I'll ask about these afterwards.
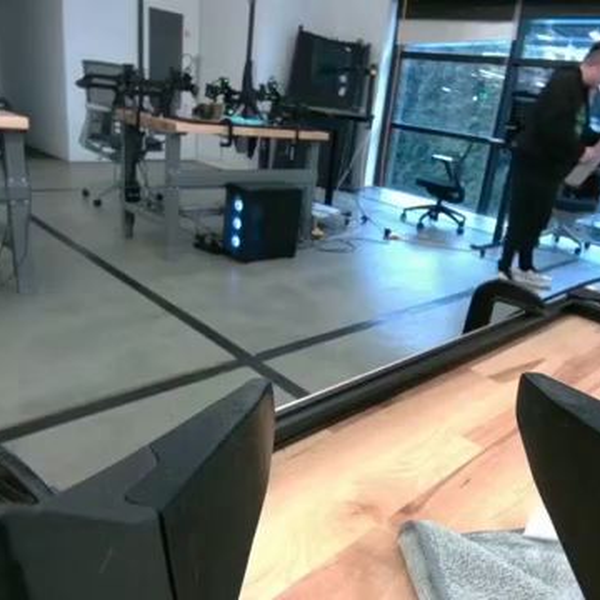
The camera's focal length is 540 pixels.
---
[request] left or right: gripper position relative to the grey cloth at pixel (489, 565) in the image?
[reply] Left.
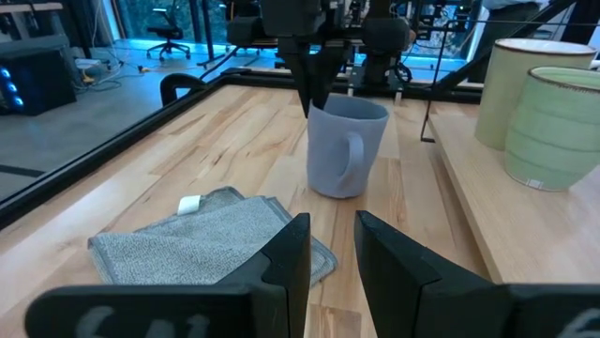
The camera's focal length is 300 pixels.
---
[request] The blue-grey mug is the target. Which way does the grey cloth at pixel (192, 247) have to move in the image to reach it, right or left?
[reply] Right.
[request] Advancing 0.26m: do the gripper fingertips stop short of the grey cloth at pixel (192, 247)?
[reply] No.
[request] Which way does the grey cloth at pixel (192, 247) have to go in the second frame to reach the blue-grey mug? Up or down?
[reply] Up.
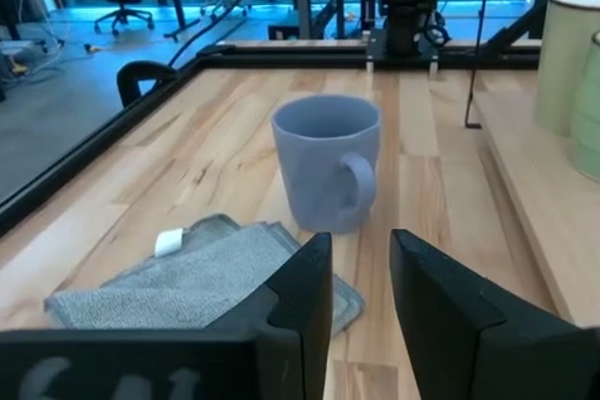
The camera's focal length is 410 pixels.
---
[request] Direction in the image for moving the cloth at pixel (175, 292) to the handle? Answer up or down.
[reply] Up.
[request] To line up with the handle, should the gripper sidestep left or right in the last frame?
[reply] Right.
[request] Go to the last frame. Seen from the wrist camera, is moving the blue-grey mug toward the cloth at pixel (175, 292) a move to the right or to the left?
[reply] Left.
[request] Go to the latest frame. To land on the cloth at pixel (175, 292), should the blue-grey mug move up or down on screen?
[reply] Down.
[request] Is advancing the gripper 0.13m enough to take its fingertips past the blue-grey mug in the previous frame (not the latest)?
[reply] No.
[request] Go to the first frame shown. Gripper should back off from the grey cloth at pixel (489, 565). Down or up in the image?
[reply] Up.
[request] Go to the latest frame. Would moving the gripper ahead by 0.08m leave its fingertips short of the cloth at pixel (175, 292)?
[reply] Yes.
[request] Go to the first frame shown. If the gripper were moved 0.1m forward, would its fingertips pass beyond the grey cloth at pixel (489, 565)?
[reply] No.
